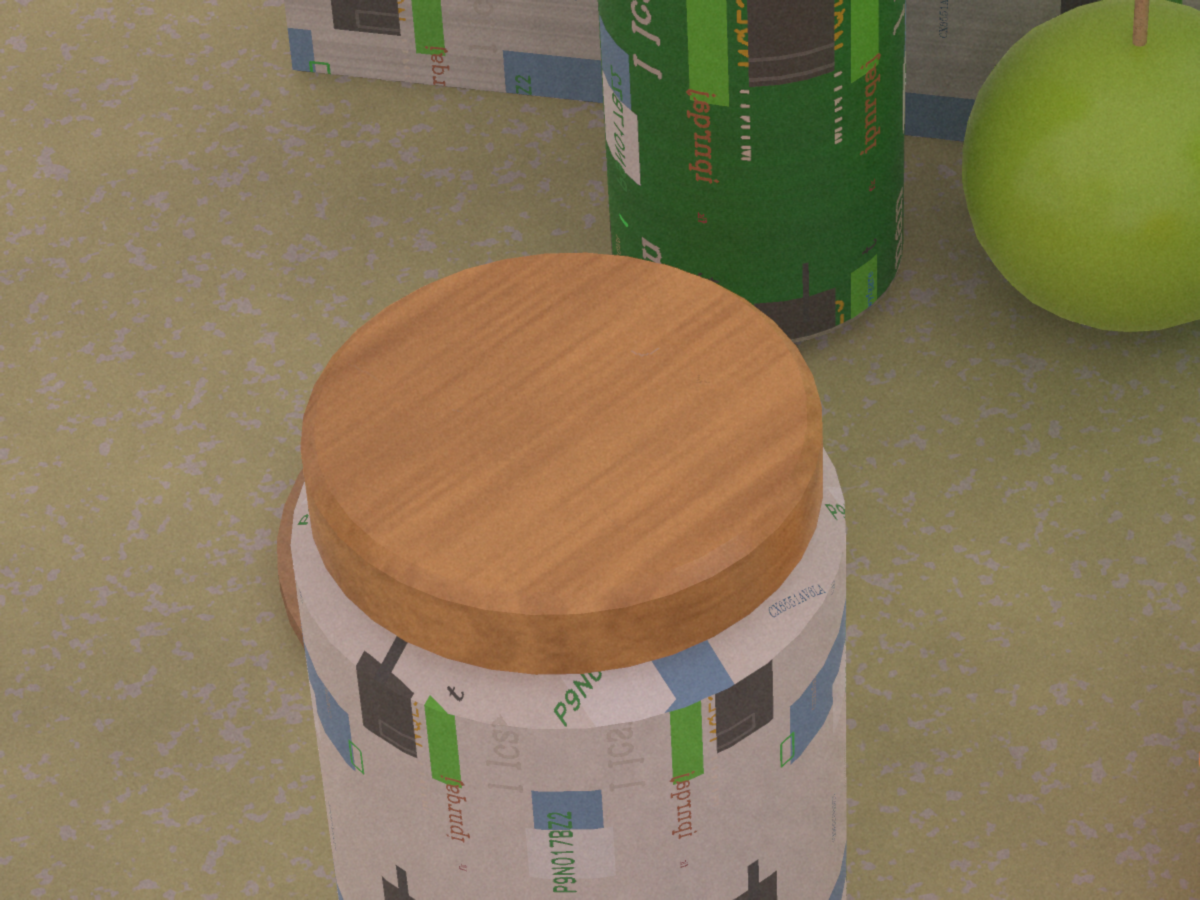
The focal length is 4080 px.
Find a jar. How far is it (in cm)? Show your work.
Position in the image: (575, 594)
Edge pixels: (295, 576), (845, 576)
Size in pixels = 845 - 295 = 550 px
Real size ≈ 7.3 cm
Distance = focal length · real size / size in pixels = 4080 · 7.3 / 550 = 54.2 cm
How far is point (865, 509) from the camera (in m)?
0.699
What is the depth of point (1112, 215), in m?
0.692
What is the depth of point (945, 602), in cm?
68.2
